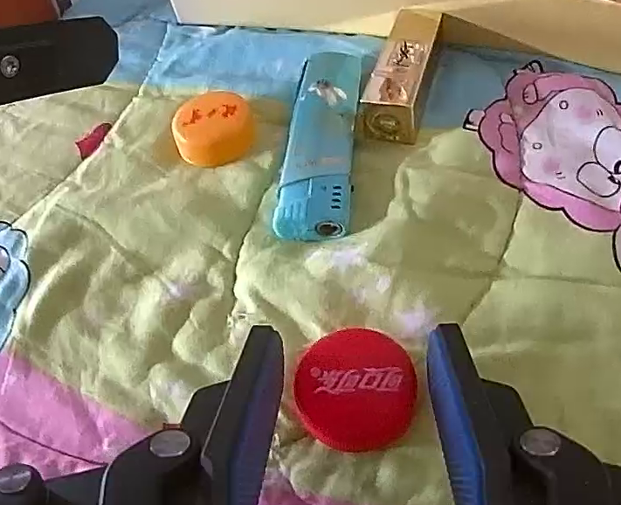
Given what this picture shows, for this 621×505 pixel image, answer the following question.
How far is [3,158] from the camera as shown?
208 mm

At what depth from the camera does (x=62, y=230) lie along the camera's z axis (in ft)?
0.588

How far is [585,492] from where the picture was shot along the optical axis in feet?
0.215

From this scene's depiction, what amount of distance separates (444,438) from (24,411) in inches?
4.78

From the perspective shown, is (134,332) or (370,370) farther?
(134,332)

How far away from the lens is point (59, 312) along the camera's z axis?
0.161 m

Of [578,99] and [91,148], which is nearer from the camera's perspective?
[578,99]

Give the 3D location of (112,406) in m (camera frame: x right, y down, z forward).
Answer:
(-0.057, 0.044, 0.141)

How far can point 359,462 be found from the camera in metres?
0.124

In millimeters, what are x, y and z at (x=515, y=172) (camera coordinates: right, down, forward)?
(67, -26, 165)

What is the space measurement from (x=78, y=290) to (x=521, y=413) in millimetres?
138

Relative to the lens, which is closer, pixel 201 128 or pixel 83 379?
pixel 83 379

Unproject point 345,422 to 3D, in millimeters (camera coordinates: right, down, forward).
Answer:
(8, 39, 120)

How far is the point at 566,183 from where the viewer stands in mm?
160

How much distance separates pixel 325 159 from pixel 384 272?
4.3 centimetres

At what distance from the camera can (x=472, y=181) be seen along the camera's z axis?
0.165 m

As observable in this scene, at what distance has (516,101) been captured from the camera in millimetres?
183

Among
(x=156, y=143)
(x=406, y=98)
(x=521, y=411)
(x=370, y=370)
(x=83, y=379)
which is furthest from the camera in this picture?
(x=156, y=143)

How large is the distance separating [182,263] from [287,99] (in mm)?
77

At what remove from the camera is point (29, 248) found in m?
0.177

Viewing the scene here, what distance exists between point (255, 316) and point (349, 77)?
9.7cm

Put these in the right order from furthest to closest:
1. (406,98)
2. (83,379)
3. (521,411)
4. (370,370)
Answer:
(406,98)
(83,379)
(370,370)
(521,411)

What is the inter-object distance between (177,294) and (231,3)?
5.61 inches
